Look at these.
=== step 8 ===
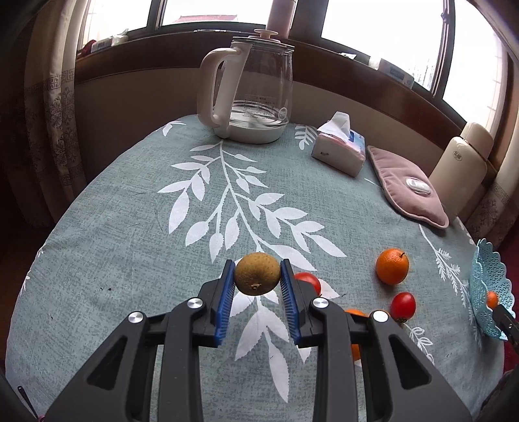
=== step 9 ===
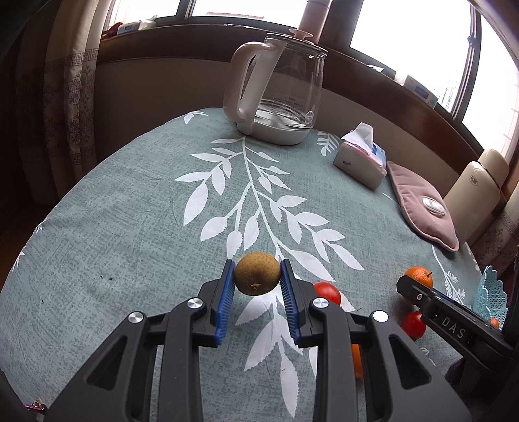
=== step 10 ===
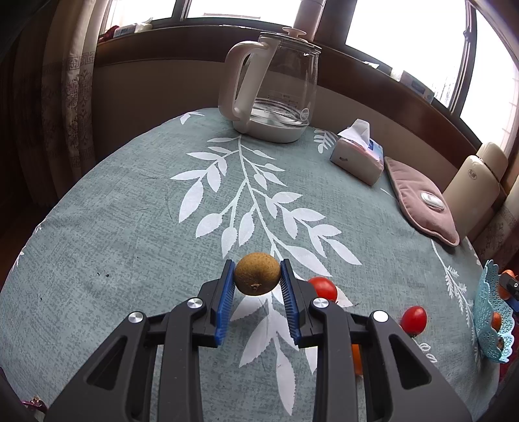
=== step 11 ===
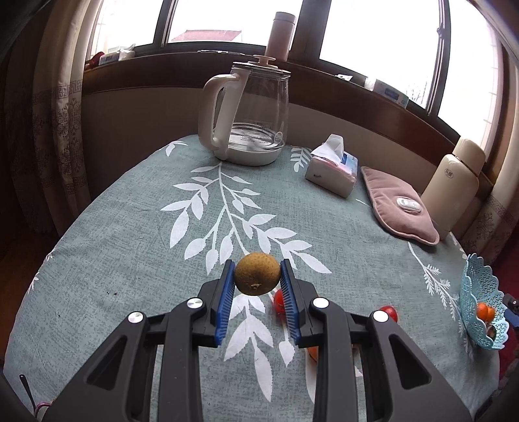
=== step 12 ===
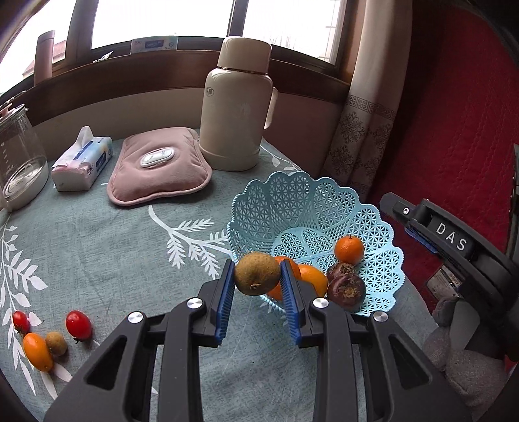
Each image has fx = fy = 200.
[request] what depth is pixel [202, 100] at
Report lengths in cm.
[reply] 48.6 cm
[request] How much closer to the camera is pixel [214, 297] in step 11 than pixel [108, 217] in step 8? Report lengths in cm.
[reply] 7.7 cm
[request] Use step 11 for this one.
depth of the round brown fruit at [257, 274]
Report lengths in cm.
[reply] 10.5 cm
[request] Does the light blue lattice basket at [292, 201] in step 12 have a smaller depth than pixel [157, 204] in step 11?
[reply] no
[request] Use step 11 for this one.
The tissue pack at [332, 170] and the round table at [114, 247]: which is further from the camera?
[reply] the tissue pack
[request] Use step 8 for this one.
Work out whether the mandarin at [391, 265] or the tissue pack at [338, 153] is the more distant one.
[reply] the tissue pack
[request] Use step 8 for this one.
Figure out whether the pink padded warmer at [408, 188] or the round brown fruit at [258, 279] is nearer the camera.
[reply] the round brown fruit
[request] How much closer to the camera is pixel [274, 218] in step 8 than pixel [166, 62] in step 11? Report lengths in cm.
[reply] 21.4 cm
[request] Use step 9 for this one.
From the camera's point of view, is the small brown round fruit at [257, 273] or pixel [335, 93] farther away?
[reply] pixel [335, 93]
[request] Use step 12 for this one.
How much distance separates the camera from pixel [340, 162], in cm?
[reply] 83.3 cm
